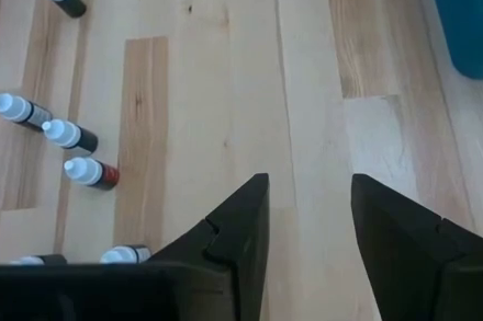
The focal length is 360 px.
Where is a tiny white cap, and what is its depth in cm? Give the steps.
Pixel: (62, 130)
Opposite edges: (44, 123), (78, 140)
Size in the image = sqrt((78 - 44)^2 + (140 - 123)^2) = 38 px
Physical size ≈ 2.4 cm
Depth = focal length * physical size / size in the image = 360 * 2.4 / 38 = 22.7 cm
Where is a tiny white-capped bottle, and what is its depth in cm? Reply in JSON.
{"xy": [125, 254], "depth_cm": 22.0}
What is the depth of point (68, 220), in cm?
26.1
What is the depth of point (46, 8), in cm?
32.0
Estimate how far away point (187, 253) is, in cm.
6.1
